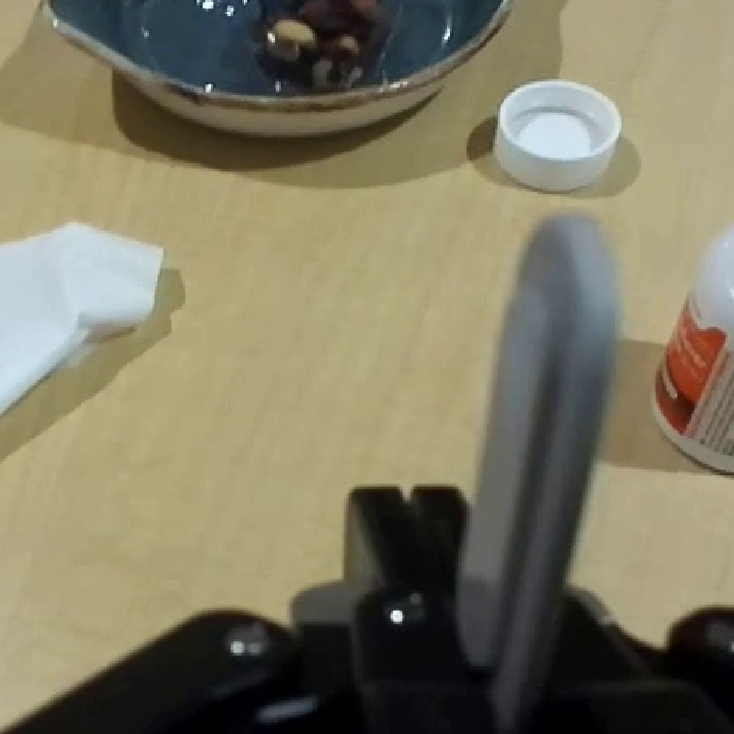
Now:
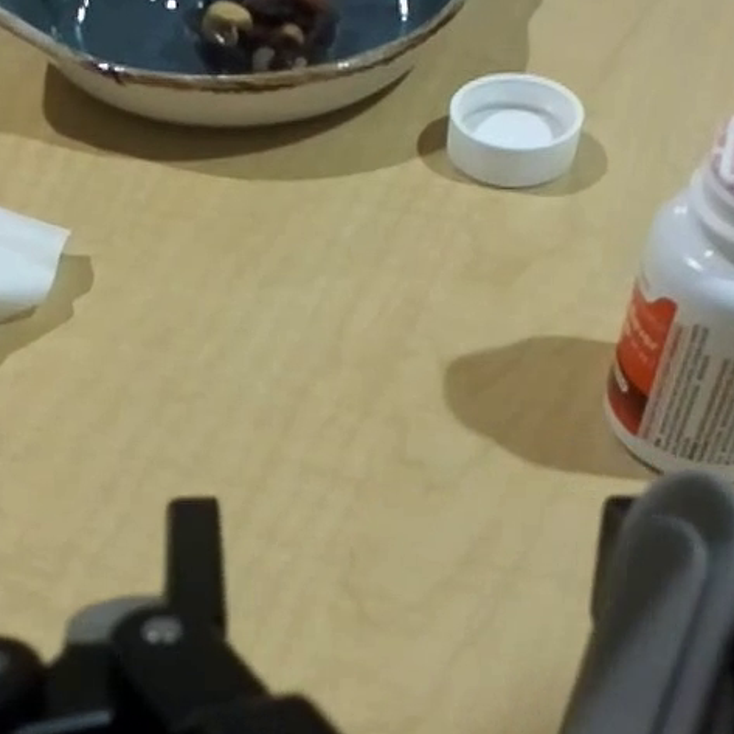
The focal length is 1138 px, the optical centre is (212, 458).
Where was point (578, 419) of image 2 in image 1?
[627, 415]
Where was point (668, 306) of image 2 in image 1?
[718, 334]
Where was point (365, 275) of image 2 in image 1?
[431, 282]
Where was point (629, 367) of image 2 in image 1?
[678, 378]
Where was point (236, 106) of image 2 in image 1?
[304, 122]
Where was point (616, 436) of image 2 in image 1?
[664, 434]
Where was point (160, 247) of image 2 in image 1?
[242, 259]
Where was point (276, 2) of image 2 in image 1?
[333, 14]
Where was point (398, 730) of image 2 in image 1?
hidden
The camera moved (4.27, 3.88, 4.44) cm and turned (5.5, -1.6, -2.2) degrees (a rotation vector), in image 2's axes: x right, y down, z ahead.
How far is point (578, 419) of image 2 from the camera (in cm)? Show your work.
Match in image 1: (627, 415)
Lens distortion: small
With the camera's turn undone = (627, 415) rotated by (-5.5, 1.6, 2.2) degrees = (663, 541)
Parallax in y = 541 - 419 = 122 px
Pixels from centre = 541 - 458 = 83 px
Depth = (focal length * move down - pixels from centre * move ahead) / parallax = (1138 * 3.88 - 83 * 4.44) / 122 = (4415.44 - 368.52) / 122 = 4046.92 / 122 = 33.2 cm
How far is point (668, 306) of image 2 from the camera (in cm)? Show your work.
Match in image 1: (718, 334)
Lens distortion: small
With the camera's turn undone = (718, 334) rotated by (-5.5, 1.6, 2.2) degrees = (756, 463)
Parallax in y = 463 - 306 = 157 px
Pixels from centre = 463 - 458 = 5 px
Depth = (focal length * move down - pixels from centre * move ahead) / parallax = (1138 * 3.88 - 5 * 4.44) / 157 = (4415.44 - 22.2) / 157 = 4393.24 / 157 = 28.0 cm
